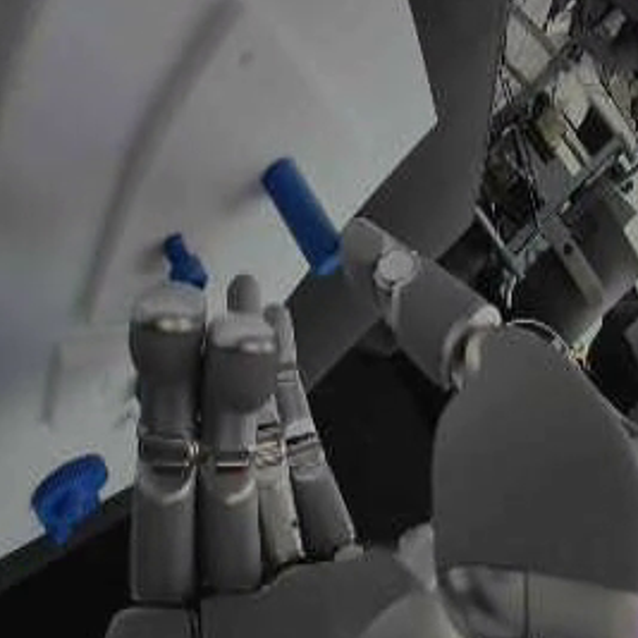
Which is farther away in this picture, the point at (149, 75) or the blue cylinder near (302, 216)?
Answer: The blue cylinder near (302, 216).
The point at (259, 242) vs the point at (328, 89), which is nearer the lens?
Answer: The point at (328, 89).
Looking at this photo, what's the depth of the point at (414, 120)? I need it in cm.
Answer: 18.4 cm.
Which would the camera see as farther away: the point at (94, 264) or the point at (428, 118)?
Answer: The point at (428, 118).
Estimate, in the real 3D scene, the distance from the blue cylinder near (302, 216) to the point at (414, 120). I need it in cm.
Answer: 11.2 cm.
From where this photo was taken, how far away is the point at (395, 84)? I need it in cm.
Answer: 14.7 cm.
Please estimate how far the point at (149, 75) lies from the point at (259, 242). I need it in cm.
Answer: 10.2 cm.
